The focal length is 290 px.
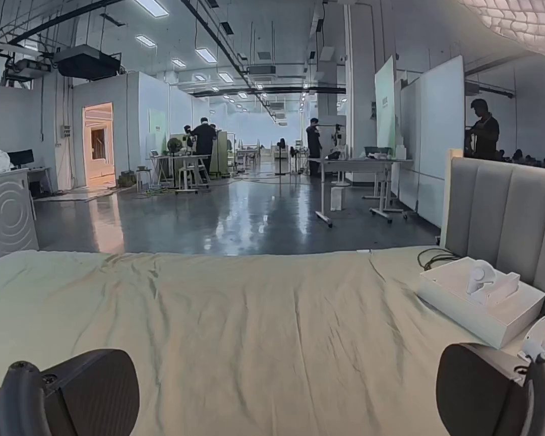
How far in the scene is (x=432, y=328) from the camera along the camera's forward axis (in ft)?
1.770

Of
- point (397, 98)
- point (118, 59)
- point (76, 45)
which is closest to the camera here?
point (397, 98)

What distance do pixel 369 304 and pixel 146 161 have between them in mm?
7112

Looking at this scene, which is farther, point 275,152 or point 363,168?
point 275,152

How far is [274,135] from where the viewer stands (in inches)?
274.82

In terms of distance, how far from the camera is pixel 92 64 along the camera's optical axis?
17.821 feet

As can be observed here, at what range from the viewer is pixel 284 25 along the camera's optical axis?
6.565 m

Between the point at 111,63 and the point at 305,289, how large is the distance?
7.734m

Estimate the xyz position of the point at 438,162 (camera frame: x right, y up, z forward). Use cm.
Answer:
(180.9, 61.3, 275.5)

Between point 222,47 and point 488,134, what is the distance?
6452 millimetres

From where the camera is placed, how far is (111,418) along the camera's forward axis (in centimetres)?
6.7

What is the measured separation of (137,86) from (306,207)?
5.484 m

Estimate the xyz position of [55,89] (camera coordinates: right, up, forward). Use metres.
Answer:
(-5.649, 3.299, 5.573)

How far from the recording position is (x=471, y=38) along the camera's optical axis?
5048 mm

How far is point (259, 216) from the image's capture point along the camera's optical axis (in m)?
3.695

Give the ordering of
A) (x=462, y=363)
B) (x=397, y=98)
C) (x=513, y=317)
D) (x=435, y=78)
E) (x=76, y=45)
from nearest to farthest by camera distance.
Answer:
(x=462, y=363), (x=513, y=317), (x=435, y=78), (x=397, y=98), (x=76, y=45)

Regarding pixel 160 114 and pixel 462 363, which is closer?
pixel 462 363

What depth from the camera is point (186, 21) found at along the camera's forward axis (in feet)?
19.408

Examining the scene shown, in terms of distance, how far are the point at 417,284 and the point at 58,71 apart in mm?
8730

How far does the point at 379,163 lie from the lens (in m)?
3.257

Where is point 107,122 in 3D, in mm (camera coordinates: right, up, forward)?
(-4459, 2545, 6660)

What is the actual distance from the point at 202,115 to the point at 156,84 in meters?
1.597
